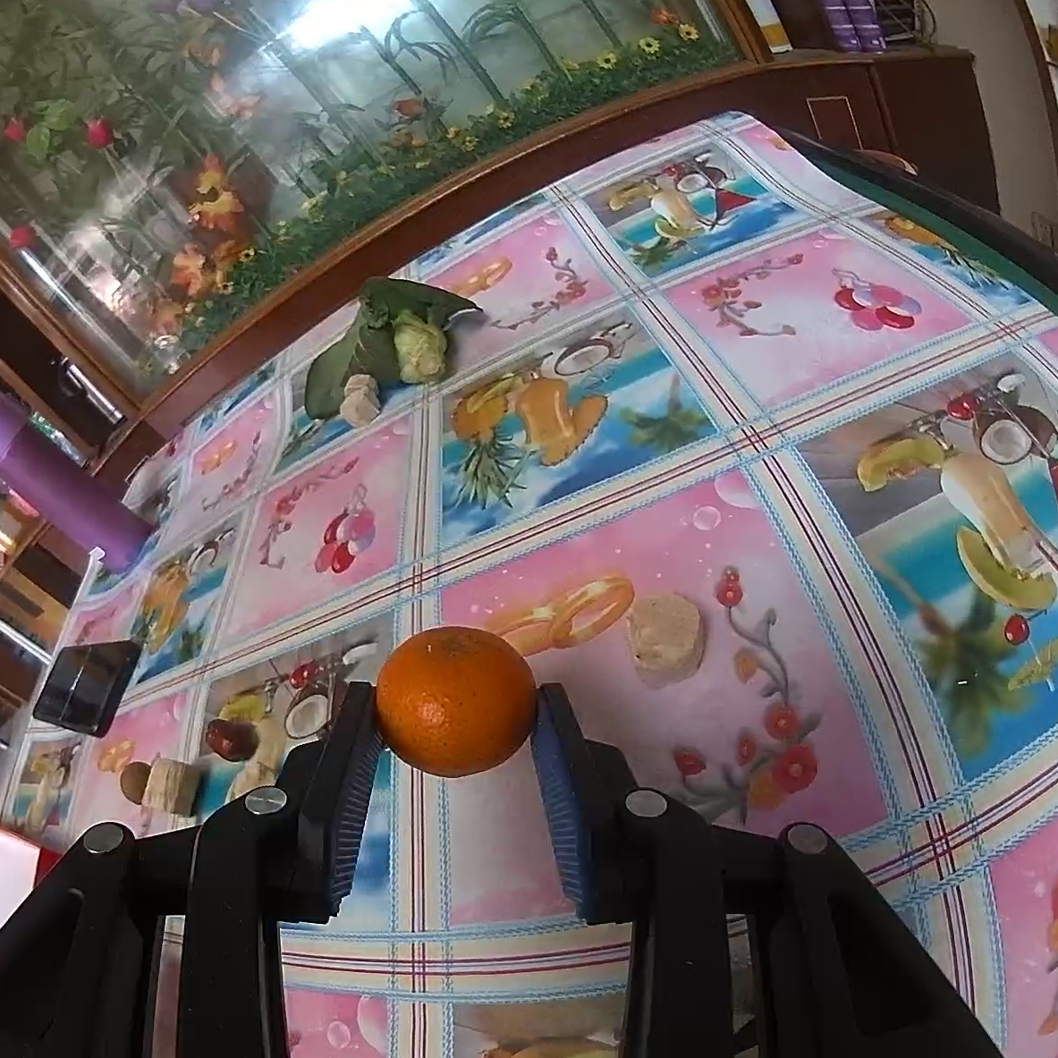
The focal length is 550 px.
The orange near (455, 695) is roughly 3.4 cm across.
From the lens, the black phone is about 35.8 cm away.
